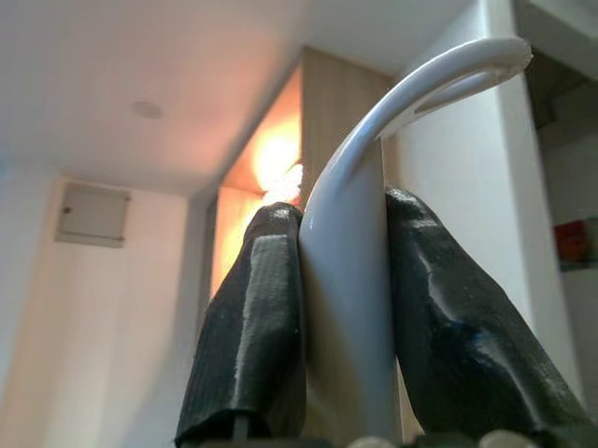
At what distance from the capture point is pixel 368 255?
0.241 ft

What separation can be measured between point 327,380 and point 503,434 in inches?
1.62

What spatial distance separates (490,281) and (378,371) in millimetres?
27

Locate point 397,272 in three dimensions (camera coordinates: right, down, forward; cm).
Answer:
(1.9, 1.0, 7.3)

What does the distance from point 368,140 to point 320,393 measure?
0.051m

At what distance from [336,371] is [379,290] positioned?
18 millimetres

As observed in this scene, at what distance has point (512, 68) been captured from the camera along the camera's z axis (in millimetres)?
71

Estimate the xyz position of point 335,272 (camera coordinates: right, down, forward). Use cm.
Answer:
(0.7, 1.0, 7.3)

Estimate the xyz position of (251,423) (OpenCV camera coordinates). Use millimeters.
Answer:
(-11, 46, 85)

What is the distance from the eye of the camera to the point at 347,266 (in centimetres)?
7.3

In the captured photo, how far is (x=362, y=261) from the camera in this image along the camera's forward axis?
73 mm

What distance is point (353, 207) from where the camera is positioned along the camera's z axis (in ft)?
0.238

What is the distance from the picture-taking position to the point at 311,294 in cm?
7.5

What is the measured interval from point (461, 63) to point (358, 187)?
28mm

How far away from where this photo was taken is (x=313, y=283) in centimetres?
7.4

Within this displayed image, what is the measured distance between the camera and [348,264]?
7.3 centimetres

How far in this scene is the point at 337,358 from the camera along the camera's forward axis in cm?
7.3
